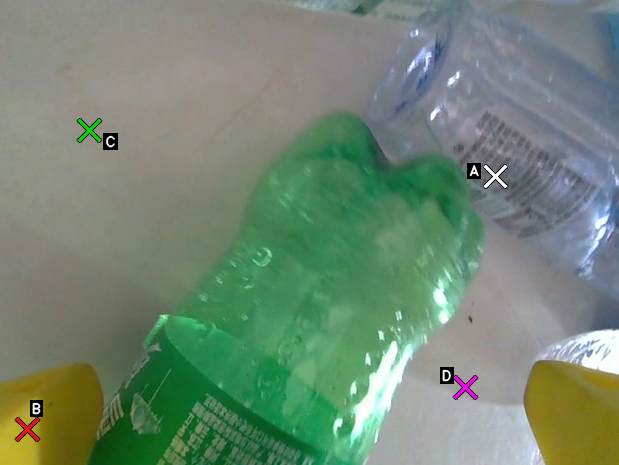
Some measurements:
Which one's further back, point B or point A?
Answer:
point A
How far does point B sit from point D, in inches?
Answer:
5.9
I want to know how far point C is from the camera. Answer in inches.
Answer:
4.7
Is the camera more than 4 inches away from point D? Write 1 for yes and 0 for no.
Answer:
1
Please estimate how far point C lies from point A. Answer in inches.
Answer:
4.5
